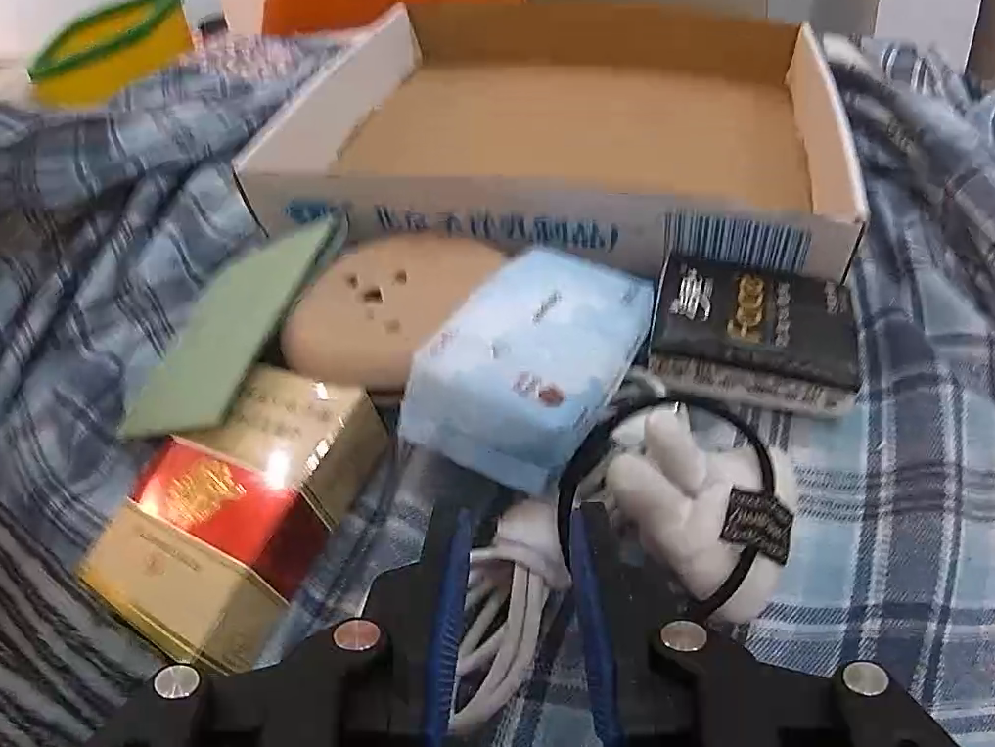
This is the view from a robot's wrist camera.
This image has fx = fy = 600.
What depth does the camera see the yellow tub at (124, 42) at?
Its depth is about 12.9 inches.
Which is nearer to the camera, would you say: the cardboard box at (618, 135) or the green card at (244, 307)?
It looks like the green card is nearer.
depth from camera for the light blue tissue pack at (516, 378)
Approximately 5.5 inches.
